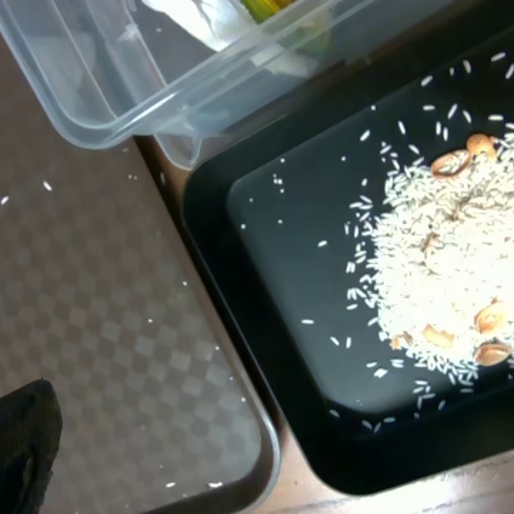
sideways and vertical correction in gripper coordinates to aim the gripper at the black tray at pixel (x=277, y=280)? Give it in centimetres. left: 0.3; down: 5.2
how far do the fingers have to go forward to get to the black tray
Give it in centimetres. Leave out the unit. 16.4
